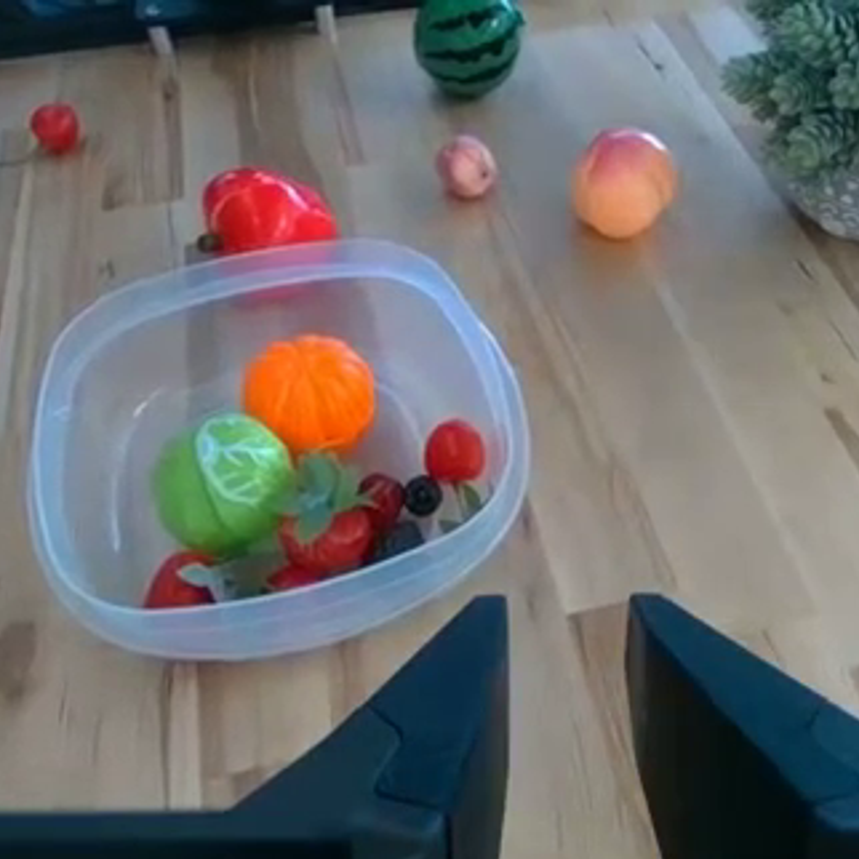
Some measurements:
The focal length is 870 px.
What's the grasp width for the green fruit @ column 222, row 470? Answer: About 49 millimeters, judging by the image.
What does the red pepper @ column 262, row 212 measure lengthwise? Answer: About 56 millimeters, I think.
